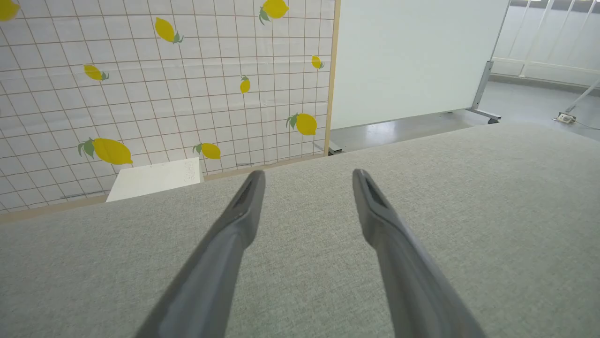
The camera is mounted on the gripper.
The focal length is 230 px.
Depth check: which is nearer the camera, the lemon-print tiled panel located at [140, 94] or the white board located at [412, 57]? the lemon-print tiled panel
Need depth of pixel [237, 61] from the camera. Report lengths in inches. 25.8in
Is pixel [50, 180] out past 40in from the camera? no
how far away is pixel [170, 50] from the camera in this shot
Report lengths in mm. 582mm
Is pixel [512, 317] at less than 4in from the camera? no
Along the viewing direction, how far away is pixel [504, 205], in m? 0.220m
